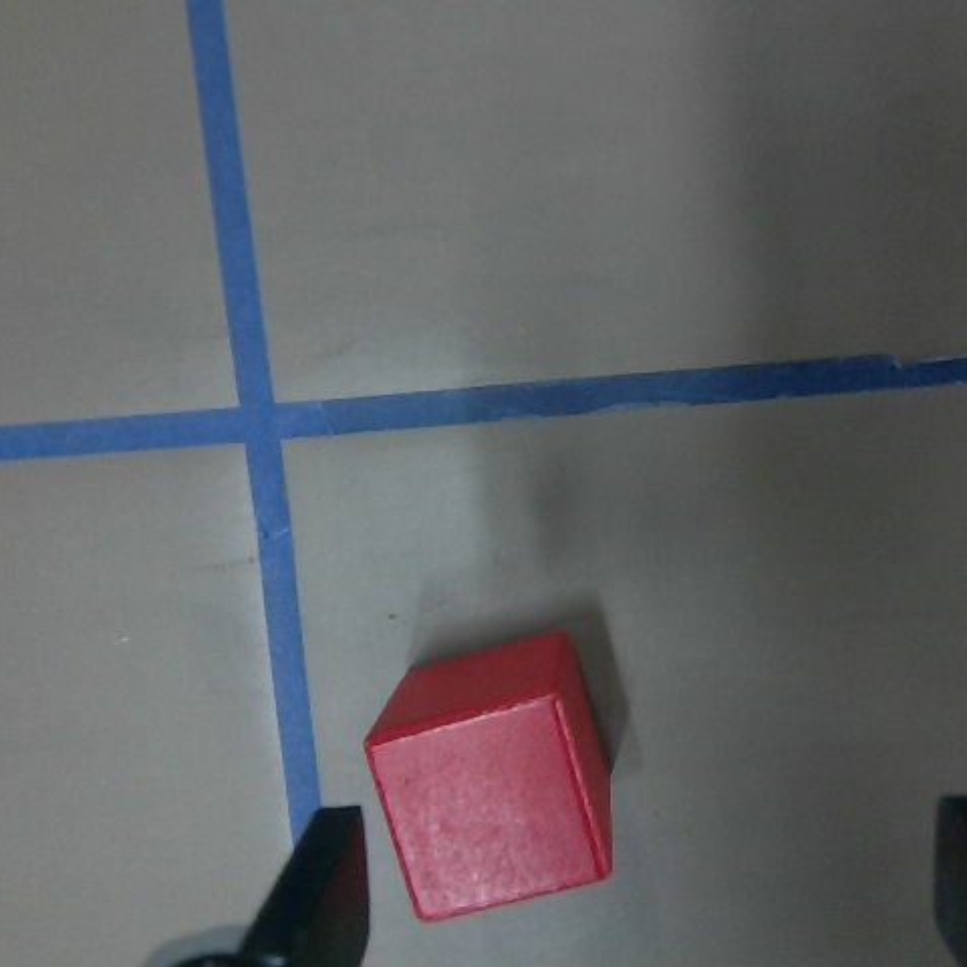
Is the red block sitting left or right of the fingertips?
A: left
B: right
A: left
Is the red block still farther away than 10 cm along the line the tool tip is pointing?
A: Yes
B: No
B: No
